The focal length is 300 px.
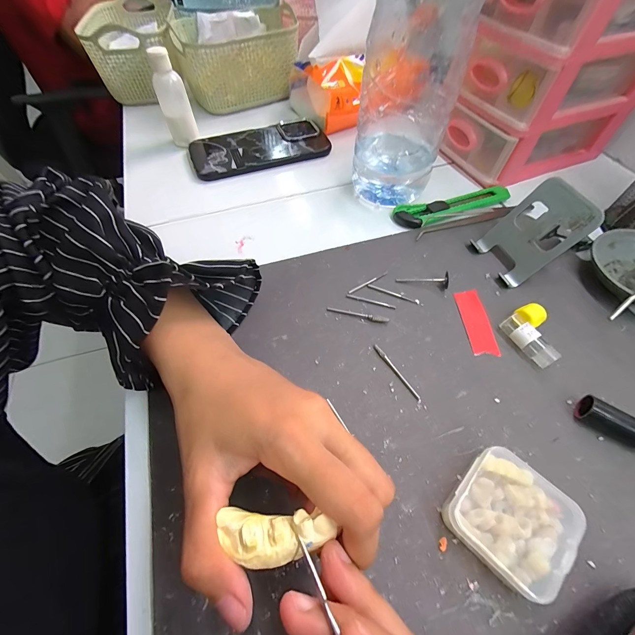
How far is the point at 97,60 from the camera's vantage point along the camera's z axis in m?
0.404

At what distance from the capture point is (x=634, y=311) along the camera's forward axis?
10.21 inches

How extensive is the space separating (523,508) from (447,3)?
1.066ft

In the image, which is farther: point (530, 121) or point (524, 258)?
point (530, 121)

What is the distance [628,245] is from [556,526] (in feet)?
0.867

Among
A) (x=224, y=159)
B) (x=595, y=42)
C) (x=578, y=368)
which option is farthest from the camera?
(x=224, y=159)

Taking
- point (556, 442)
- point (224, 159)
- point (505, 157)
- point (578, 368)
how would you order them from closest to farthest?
point (556, 442) < point (578, 368) < point (505, 157) < point (224, 159)

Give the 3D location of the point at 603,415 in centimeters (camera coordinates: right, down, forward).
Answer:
(18.2, 6.2, 19.4)

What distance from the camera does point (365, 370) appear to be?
22.8 centimetres

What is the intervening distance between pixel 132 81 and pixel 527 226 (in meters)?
0.543

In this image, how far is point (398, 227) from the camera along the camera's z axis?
316 mm

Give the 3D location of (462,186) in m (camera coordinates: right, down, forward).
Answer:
(0.182, -0.165, 0.382)

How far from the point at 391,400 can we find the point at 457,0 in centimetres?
27.4

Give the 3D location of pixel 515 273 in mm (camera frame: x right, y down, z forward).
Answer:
(178, -39, 273)

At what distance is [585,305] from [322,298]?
226 mm

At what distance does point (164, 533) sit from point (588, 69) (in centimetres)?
54.5

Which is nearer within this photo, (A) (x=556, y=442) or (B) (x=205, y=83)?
(A) (x=556, y=442)

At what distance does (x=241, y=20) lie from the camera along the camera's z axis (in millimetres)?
437

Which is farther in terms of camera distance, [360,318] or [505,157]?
[505,157]

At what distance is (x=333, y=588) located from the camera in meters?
0.111

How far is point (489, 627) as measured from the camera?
0.151 metres

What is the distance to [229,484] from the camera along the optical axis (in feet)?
0.452

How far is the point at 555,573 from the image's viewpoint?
15.1cm
